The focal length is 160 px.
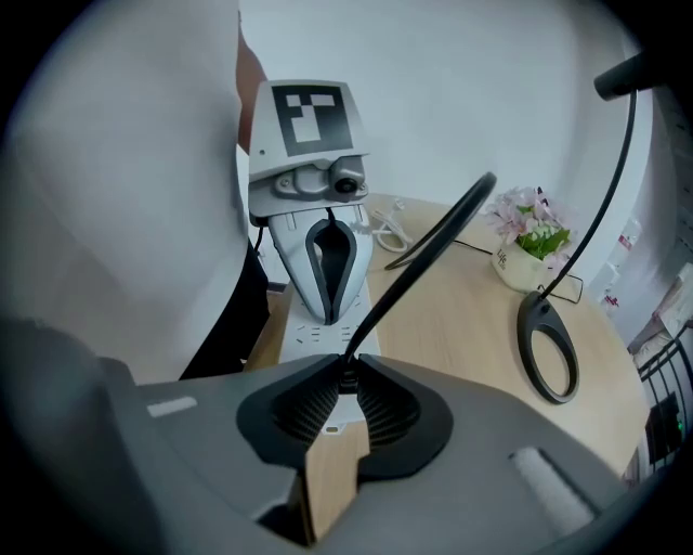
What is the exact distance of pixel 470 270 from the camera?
28.9cm

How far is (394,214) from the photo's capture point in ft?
1.60

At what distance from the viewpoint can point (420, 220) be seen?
46.2 cm

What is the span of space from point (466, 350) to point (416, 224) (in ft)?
1.18

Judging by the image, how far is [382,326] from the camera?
19.3 centimetres

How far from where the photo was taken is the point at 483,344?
17.1cm

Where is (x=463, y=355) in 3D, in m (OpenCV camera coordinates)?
(0.140, 0.097, 0.163)

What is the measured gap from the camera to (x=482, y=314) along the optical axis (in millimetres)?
207

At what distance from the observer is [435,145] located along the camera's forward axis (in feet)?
1.68

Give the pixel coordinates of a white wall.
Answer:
(433, 87)

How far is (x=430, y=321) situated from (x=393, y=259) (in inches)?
5.37

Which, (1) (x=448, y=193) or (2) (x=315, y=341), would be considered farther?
(1) (x=448, y=193)

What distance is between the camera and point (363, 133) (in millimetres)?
107

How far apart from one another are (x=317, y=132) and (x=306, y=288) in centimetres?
12.0

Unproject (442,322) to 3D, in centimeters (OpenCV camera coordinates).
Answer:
(12.7, 6.4, 19.9)

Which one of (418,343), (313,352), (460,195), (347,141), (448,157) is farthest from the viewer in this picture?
(460,195)

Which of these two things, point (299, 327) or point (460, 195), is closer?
point (299, 327)

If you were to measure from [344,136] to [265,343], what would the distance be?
214 millimetres
